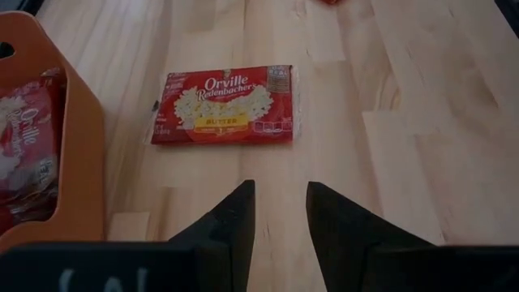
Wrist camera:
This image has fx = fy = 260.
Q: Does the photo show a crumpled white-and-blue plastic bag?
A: No.
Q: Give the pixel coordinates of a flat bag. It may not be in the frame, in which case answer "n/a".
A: (223, 105)
